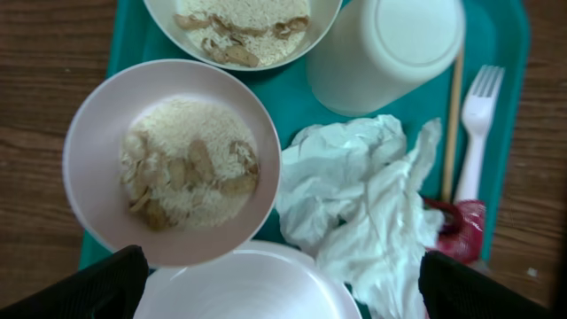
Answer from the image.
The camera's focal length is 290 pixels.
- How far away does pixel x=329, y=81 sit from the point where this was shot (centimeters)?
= 18.5
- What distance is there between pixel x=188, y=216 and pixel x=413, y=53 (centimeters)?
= 16.7
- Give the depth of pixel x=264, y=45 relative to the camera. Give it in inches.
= 7.8
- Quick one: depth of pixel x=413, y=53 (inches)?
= 5.5
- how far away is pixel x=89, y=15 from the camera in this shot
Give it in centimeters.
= 19.7
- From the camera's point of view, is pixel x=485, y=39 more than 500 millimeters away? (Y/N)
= N.
